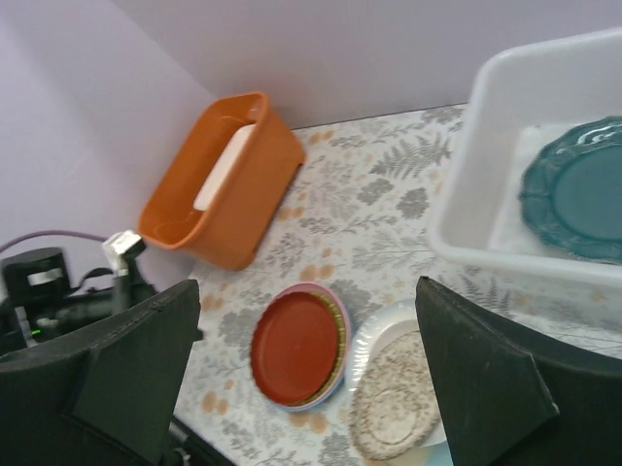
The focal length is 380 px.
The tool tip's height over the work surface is 40 cm.
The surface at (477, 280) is 0 cm above the work surface.
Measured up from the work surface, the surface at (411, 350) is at 3 cm.
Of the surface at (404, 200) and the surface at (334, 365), the surface at (334, 365) is higher.
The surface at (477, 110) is 13 cm above the work surface.
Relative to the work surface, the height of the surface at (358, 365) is 4 cm.
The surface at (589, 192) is 2 cm above the work surface.
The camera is 51 cm above the work surface.
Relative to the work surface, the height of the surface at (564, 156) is 3 cm.
